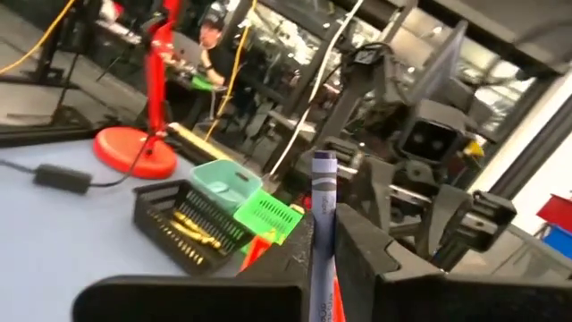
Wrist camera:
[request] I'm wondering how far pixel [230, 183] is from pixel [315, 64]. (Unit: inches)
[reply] About 25.3 in, straight-line.
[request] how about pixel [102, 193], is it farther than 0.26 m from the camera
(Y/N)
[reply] Y.
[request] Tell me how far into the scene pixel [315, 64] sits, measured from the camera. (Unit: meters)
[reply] Depth: 1.073 m.
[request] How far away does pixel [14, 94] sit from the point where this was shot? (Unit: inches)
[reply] Depth: 79.1 in.
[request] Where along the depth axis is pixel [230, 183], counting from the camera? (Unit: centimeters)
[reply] About 63.6 cm from the camera.
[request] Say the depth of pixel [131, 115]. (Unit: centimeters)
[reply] That's 274.5 cm.
